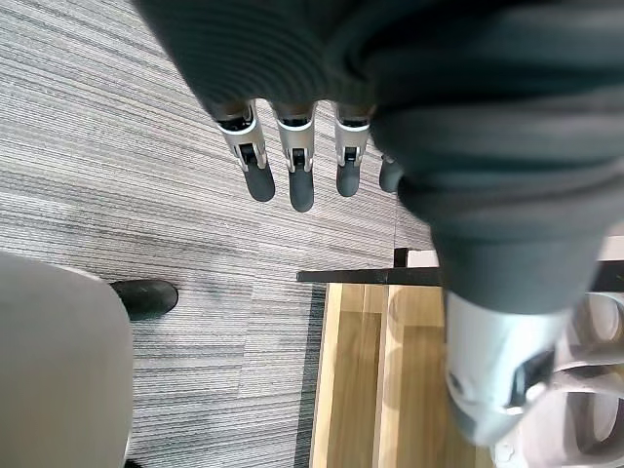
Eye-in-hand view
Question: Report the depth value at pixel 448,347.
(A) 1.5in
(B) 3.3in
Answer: (B) 3.3in

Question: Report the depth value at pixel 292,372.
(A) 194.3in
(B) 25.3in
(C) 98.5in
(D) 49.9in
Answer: (B) 25.3in

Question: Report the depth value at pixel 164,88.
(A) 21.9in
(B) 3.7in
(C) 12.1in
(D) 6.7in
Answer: (A) 21.9in

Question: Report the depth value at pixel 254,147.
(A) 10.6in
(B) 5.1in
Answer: (B) 5.1in

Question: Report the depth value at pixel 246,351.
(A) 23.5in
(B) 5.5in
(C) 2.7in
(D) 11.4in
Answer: (A) 23.5in

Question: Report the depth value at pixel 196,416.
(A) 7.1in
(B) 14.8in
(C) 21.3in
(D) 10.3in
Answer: (C) 21.3in

